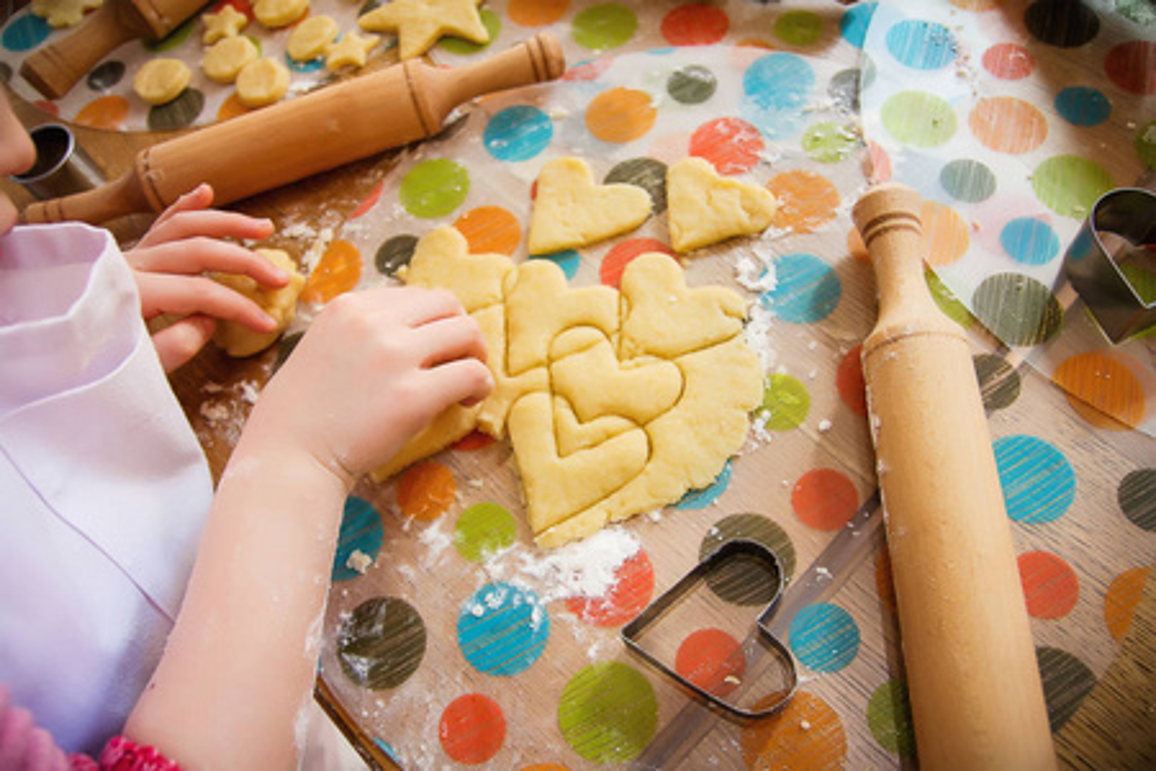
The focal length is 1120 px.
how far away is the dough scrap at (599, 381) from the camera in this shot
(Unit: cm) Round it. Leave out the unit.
46
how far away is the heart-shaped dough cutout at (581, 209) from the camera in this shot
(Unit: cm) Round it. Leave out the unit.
52
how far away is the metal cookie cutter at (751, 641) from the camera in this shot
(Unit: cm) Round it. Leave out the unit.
42
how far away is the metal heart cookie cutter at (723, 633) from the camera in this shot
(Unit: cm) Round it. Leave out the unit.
43
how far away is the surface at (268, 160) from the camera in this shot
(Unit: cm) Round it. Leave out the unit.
54
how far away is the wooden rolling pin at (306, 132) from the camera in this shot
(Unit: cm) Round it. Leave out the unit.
54
